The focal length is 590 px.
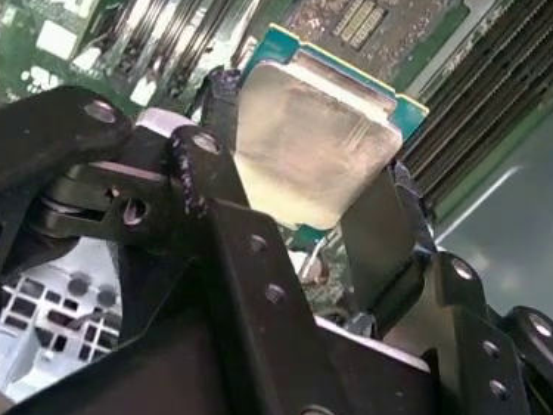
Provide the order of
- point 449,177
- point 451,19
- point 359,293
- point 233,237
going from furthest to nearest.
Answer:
point 449,177 > point 451,19 > point 359,293 > point 233,237

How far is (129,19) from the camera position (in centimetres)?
21.4

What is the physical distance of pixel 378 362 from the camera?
3.51 inches

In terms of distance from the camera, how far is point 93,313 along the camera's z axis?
1.025 feet

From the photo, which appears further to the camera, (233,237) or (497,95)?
(497,95)

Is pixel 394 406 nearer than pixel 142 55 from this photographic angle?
Yes

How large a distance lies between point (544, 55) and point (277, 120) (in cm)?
13.6

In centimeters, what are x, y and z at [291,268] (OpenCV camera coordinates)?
(0.2, 0.9, 8.7)

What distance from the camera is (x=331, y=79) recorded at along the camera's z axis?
137 mm

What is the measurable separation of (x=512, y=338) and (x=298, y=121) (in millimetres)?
67

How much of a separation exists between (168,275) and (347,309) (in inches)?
8.64

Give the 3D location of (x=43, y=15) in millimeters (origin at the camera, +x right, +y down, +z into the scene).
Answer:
(-88, -73, 216)

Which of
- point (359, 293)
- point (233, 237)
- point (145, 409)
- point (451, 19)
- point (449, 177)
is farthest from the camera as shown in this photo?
point (449, 177)

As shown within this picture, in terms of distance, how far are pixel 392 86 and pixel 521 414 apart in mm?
167

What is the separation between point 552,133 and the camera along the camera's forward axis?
23.9 cm

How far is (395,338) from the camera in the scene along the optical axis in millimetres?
114

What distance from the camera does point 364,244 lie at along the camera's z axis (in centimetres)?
14.4

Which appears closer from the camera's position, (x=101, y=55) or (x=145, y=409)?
(x=145, y=409)

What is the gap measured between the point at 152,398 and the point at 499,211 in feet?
0.700

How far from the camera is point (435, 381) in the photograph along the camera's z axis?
91 mm

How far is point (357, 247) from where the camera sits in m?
0.146

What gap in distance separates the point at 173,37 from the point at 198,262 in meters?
0.152

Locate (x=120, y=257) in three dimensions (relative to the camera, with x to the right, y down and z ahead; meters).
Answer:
(-0.028, 0.009, 0.106)
